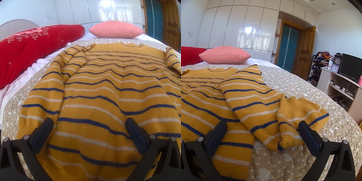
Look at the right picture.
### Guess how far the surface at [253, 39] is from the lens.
73.5 inches

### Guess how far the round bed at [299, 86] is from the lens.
15.1 inches

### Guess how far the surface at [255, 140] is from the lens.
5.1 inches

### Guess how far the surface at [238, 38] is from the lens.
68.8 inches

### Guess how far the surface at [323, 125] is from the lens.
6.6 inches

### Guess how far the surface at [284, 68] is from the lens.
132.6 inches

